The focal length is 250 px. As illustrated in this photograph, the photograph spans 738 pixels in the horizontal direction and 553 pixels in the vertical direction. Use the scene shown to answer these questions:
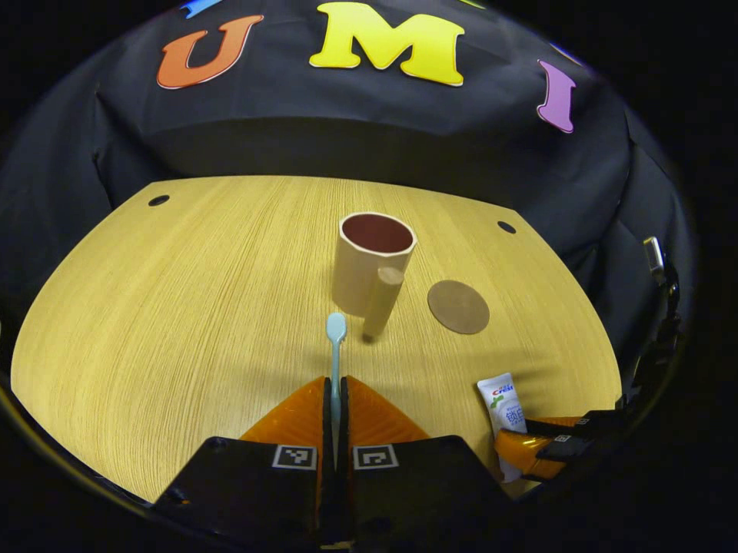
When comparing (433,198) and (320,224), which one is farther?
(433,198)

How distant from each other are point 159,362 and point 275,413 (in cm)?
17.1

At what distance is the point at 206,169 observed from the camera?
433mm

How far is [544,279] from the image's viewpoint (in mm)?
375

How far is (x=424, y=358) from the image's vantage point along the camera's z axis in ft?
0.746

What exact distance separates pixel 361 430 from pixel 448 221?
0.442 meters

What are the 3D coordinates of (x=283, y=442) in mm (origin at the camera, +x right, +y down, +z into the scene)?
(-31, 74, 70)

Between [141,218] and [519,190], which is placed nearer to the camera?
[141,218]

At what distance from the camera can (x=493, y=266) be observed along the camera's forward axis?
1.200ft

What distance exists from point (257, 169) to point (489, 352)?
1.917ft

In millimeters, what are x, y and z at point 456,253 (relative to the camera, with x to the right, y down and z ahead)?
(140, -41, 371)

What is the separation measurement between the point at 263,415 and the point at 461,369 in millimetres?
195

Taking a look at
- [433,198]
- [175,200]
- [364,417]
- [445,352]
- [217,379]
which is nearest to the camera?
[364,417]

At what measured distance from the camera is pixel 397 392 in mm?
196

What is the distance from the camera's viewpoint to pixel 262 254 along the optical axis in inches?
11.49

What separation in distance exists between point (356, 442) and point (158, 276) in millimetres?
313

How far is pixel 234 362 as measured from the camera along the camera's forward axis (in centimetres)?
18.3

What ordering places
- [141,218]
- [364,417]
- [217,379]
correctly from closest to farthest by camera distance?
[364,417] → [217,379] → [141,218]

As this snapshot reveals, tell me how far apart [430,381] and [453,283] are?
15.7 cm

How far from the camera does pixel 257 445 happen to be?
0.059m

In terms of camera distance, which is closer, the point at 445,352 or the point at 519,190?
the point at 445,352

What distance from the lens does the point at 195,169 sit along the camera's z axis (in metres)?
0.427

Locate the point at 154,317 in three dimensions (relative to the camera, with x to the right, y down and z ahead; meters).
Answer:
(-0.234, 0.052, 0.187)
